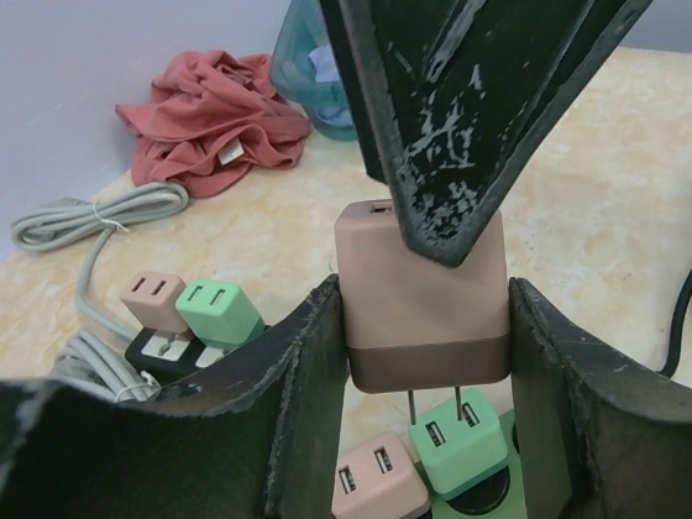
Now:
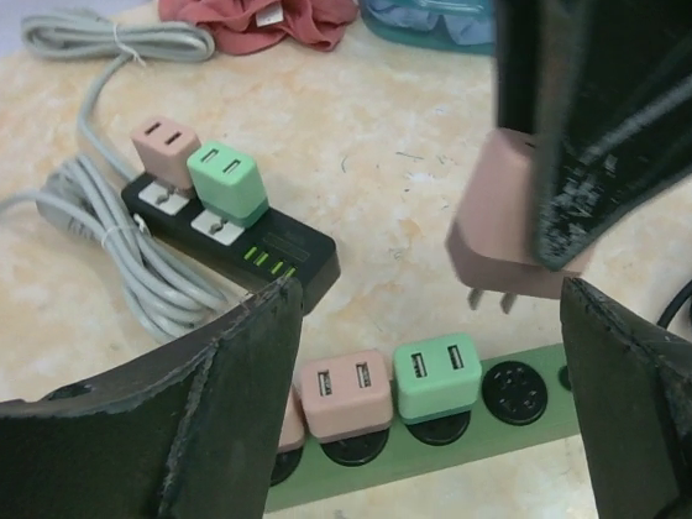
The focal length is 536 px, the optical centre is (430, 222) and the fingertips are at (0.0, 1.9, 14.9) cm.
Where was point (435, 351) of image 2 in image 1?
[449, 415]
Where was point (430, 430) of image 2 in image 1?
[472, 501]
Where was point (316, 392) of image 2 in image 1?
[341, 491]
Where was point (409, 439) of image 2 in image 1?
[454, 514]
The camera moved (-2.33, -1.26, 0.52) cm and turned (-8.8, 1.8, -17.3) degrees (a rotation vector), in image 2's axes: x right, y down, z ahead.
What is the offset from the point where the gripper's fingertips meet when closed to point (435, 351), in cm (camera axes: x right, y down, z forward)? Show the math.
In image 1: (449, 415)
Lens distortion: small
Without the rotation = (449, 415) rotated by (8.8, -1.8, 17.3) degrees = (388, 322)
Shift in x = 388 - 435 = -47 px
Pixels from centre = 388 - 430 = -42 px
Depth = (focal length * move right - pixels from centre * move ahead) / shift = (536 * (-2.33) - (-42) * 0.52) / (-47) = (-1248.88 - (-21.84)) / (-47) = -1227.04 / (-47) = 26.1 cm
Right of the camera = (x - centre x) * depth / focal length = (435 - 430) * 26.1 / 536 = 0.2 cm
Down from the camera = (y - centre y) * depth / focal length = (351 - 222) * 26.1 / 536 = 6.3 cm
Offset = (right, down, depth) - fingertips = (0.2, 6.3, 26.1) - (0.0, 1.9, 14.9) = (0.2, 4.4, 11.2) cm
Would the fingertips close on that exact spot? no
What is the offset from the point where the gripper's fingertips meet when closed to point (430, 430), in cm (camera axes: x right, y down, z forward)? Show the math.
In image 1: (472, 501)
Lens distortion: small
Without the rotation = (472, 501) rotated by (8.8, -1.8, 17.3) degrees = (386, 402)
Shift in x = 386 - 430 = -44 px
Pixels from centre = 386 - 430 = -44 px
Depth = (focal length * move right - pixels from centre * move ahead) / shift = (536 * (-2.33) - (-44) * 0.52) / (-44) = (-1248.88 - (-22.88)) / (-44) = -1226 / (-44) = 27.9 cm
Right of the camera = (x - centre x) * depth / focal length = (430 - 430) * 27.9 / 536 = 0.0 cm
Down from the camera = (y - centre y) * depth / focal length = (430 - 222) * 27.9 / 536 = 10.8 cm
Offset = (right, down, depth) - fingertips = (0.0, 10.8, 27.9) - (0.0, 1.9, 14.9) = (0.0, 8.9, 13.0) cm
Would the fingertips close on that exact spot? no
